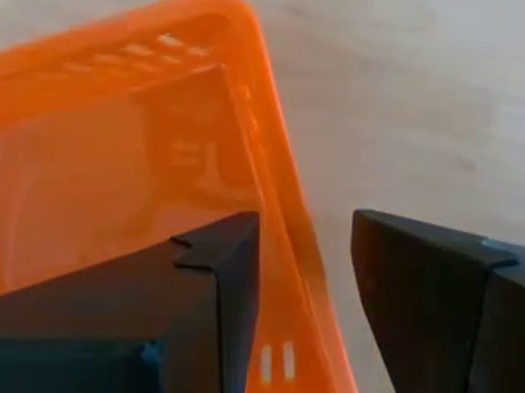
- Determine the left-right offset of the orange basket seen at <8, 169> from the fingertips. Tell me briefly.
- Just about 8.4 centimeters to the left.
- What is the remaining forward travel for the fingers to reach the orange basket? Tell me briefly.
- 4.7 centimeters ahead.
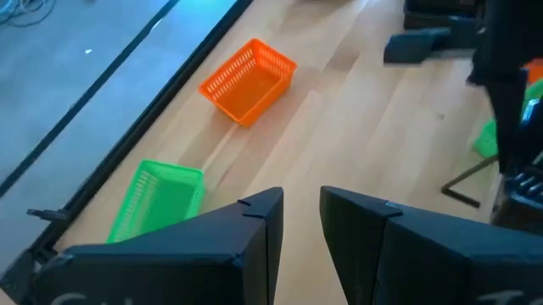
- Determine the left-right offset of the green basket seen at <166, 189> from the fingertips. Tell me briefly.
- Just about 20.3 centimeters to the left.
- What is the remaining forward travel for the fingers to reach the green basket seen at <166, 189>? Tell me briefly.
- 34.2 centimeters ahead.
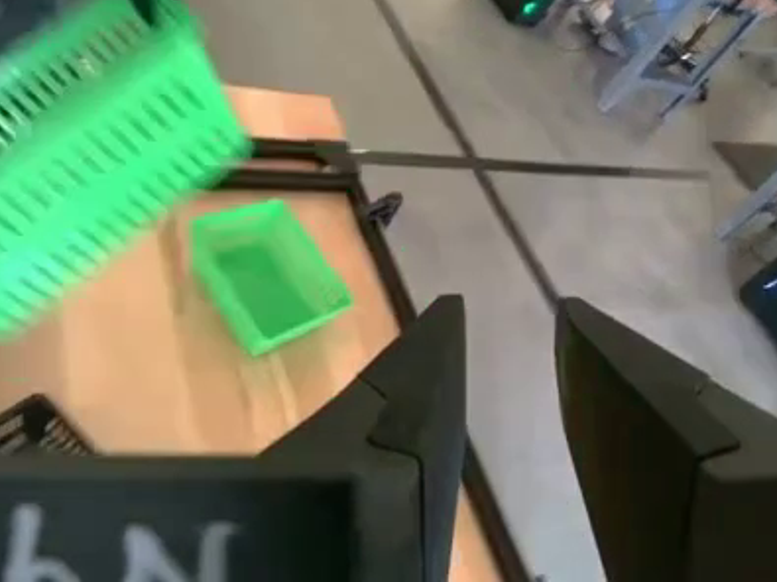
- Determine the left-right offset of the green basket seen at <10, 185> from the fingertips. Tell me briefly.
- Just about 21.4 centimeters to the left.
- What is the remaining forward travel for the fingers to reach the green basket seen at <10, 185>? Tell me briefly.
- 18.9 centimeters ahead.
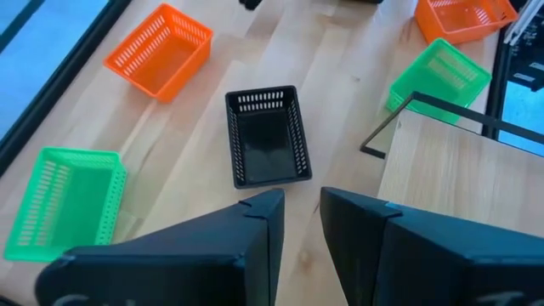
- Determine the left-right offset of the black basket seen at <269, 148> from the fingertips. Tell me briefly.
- Just about 2.0 centimeters to the left.
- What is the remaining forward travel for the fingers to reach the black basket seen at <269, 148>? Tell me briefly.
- 35.2 centimeters ahead.
